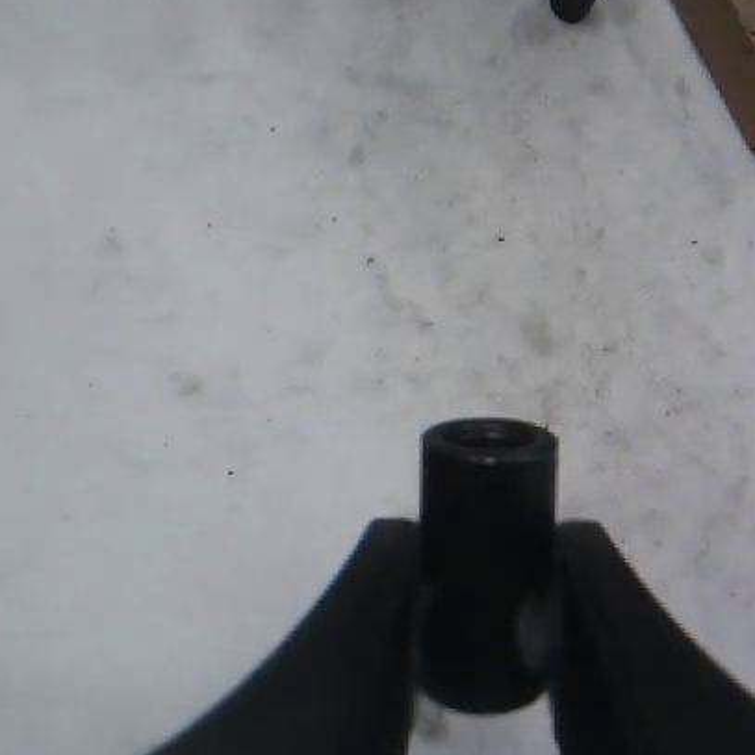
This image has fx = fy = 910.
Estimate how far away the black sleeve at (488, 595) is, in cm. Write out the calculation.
True size ≈ 3.6 cm
Endpoints: (488, 418), (488, 713)
Apparent size = 713 − 418 = 295 px
Depth = focal length × true size / apparent size = 910 × 3.6 / 295 = 11.1 cm
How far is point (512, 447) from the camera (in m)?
0.114
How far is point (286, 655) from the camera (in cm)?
8.3
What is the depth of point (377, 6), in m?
0.373
